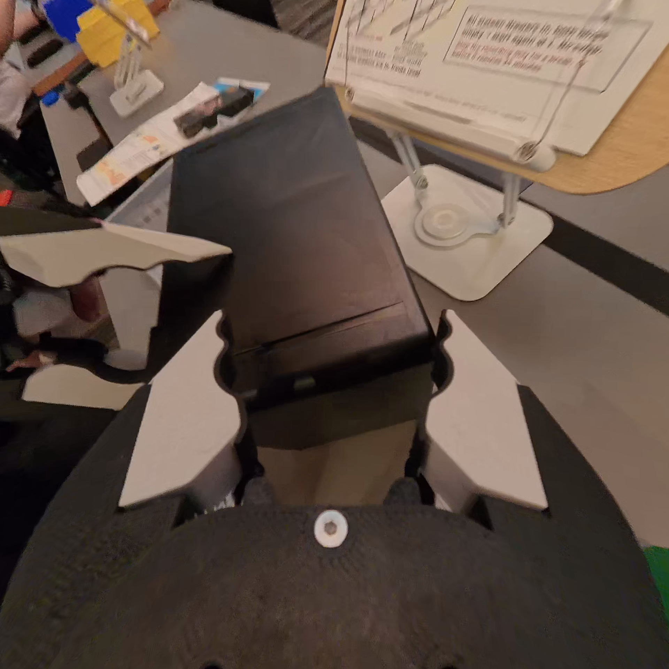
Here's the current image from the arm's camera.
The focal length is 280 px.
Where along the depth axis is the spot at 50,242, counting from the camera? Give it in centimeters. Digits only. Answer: 13.5
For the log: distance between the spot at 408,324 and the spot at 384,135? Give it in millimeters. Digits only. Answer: 538
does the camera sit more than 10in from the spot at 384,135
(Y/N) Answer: Y
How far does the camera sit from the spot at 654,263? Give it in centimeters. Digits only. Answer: 31.5
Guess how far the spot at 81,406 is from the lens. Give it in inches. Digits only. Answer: 6.5
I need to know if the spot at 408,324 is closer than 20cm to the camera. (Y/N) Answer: Y
